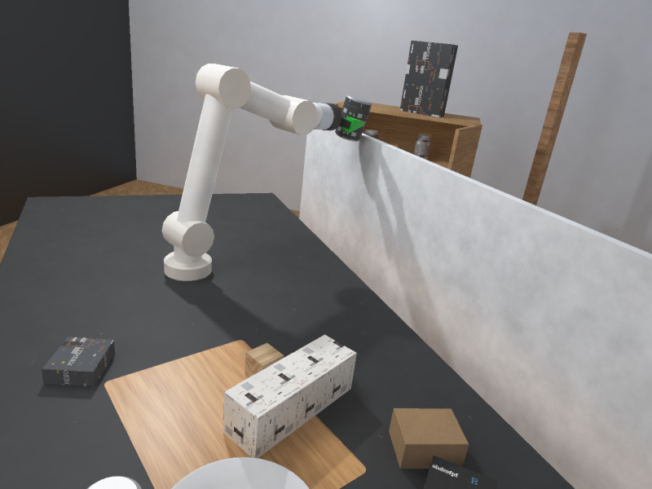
In this picture, how far from the camera is the spot at pixel (353,259) (cm)? Roughly is fine. Tell me briefly.
Answer:
Somewhere near 143 centimeters.
In this picture, how far from the camera is the box near (426,437) (cm)? Roughly is fine. Tell me briefly.
Answer:
Somewhere near 62 centimeters.
In this picture, how far from the camera is the can near (355,112) (cm)? Roughly is fine. Tell me briefly.
Answer:
Somewhere near 126 centimeters.
In this picture, how far from the camera is the spot at pixel (567,301) (cm)? Roughly is fine. Tell me briefly.
Answer:
Somewhere near 76 centimeters.
In this picture, how far from the camera is the spot at pixel (188,258) (cm)? Roughly is fine. Tell me briefly.
Answer:
Somewhere near 104 centimeters.
In this picture, how far from the camera is the spot at pixel (48,267) (cm)? Roughly is fine. Tell me briefly.
Answer:
Somewhere near 103 centimeters.
If I'm looking through this camera, how far away is the spot at pixel (66,350) (cm)? Roughly is fine. Tell me briefly.
Answer:
That's 73 centimeters.
